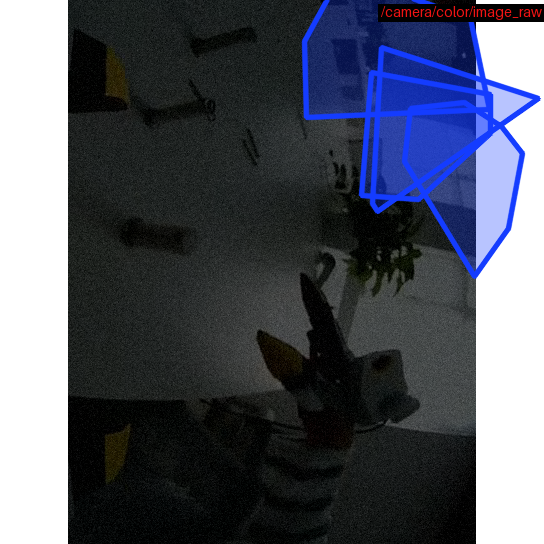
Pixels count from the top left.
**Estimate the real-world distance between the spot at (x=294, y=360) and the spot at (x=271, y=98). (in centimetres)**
39.3 centimetres

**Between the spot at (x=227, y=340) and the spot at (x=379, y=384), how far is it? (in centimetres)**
23.4 centimetres

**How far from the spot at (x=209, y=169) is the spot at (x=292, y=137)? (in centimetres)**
29.1 centimetres

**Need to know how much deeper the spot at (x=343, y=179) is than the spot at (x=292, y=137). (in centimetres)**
27.8 centimetres

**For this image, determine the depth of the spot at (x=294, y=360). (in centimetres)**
21.1 centimetres

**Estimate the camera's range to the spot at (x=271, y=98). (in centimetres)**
37.5 centimetres

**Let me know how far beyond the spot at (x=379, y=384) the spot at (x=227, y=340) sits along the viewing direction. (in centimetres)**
15.3 centimetres

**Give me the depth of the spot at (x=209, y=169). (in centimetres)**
27.4 centimetres

